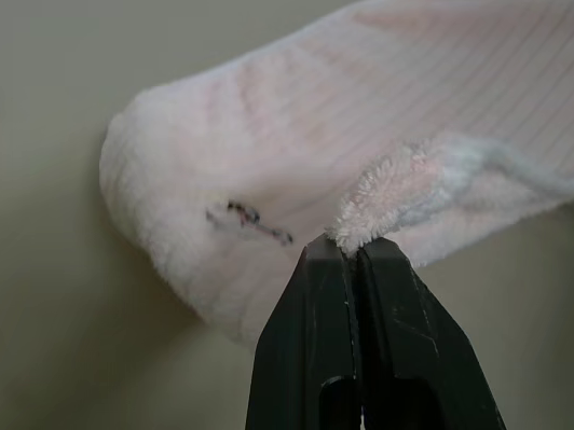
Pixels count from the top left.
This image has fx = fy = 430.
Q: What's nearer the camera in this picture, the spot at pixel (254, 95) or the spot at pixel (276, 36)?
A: the spot at pixel (254, 95)
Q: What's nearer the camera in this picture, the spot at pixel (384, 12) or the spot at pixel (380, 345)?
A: the spot at pixel (380, 345)
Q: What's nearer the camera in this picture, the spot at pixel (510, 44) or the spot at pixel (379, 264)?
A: the spot at pixel (379, 264)
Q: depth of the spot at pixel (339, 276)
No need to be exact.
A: 0.07 metres
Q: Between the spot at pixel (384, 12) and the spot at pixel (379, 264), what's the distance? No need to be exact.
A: 0.28 metres
